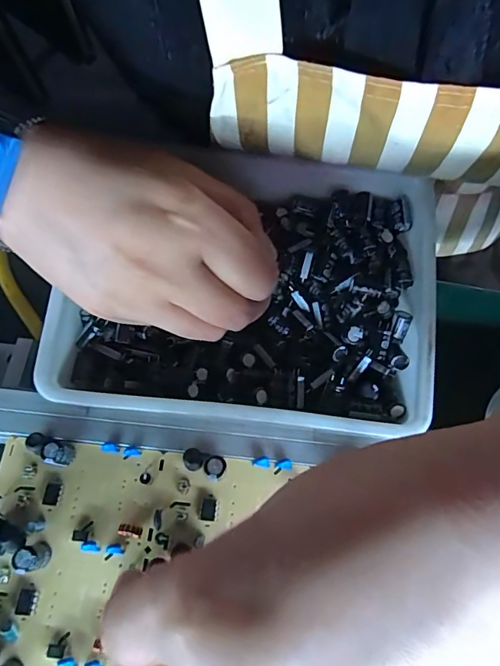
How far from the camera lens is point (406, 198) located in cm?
26.2

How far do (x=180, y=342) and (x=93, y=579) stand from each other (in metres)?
0.121

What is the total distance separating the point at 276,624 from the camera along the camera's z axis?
0.102 metres

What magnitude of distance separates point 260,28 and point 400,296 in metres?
0.153

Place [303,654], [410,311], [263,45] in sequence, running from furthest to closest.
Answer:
[410,311] → [263,45] → [303,654]

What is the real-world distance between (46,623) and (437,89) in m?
0.269

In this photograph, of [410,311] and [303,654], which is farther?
[410,311]

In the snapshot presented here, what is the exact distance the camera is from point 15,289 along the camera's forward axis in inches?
11.35

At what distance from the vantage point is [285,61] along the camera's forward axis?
18.1cm

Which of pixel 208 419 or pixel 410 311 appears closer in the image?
pixel 208 419

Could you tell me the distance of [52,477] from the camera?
211mm

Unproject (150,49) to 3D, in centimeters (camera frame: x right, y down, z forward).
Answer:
(-4.8, -13.7, 21.7)

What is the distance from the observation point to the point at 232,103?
20.4cm

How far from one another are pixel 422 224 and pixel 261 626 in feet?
0.696

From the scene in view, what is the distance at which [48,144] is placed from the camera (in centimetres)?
19.3

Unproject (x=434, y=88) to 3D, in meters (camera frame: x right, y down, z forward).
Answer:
(0.072, -0.095, 0.175)

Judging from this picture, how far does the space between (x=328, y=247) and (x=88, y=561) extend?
0.671 ft

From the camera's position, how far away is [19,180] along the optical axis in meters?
0.194

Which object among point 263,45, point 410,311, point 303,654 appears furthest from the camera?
point 410,311

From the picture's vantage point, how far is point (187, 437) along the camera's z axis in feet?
0.723

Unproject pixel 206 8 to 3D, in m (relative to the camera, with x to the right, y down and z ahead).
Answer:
(-0.016, -0.121, 0.167)

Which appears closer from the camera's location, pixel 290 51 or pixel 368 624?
pixel 368 624

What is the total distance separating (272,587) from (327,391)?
5.45 inches
